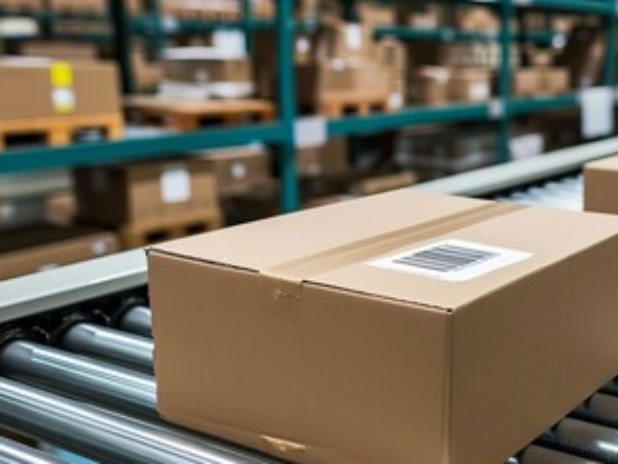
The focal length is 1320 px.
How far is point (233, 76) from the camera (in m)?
3.362
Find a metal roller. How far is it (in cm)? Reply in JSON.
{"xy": [144, 393], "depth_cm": 131.1}
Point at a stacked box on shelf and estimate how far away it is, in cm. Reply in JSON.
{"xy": [24, 252], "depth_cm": 279.0}
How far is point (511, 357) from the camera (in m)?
1.177
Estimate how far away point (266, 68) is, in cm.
338.5
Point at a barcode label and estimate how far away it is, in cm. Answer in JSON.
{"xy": [452, 260], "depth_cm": 122.6}
